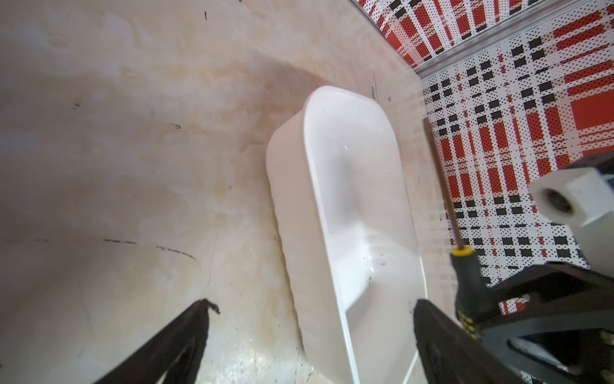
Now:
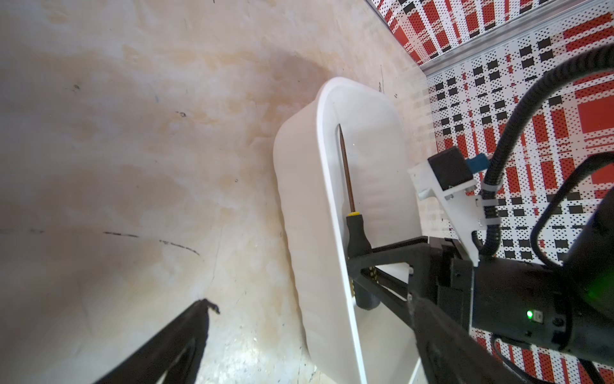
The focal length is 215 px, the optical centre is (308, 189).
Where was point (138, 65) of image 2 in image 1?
[134, 82]
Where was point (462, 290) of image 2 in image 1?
moved
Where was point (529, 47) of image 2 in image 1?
[520, 47]
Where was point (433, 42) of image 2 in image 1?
[426, 44]
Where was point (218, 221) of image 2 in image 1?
[213, 227]
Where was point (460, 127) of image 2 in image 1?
[456, 127]
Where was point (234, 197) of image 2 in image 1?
[229, 204]
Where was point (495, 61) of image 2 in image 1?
[488, 62]
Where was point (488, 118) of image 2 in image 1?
[483, 118]
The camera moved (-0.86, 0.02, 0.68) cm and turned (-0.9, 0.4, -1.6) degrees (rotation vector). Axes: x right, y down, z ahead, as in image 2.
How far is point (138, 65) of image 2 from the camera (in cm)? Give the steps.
Same point in image 1: (134, 82)
Lens distortion: small, but non-square pixels can throw off triangulation
Depth by eye ≈ 13.5 cm
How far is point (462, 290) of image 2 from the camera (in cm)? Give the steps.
Same point in image 1: it moved, so can't triangulate
Depth by eye ≈ 15.4 cm
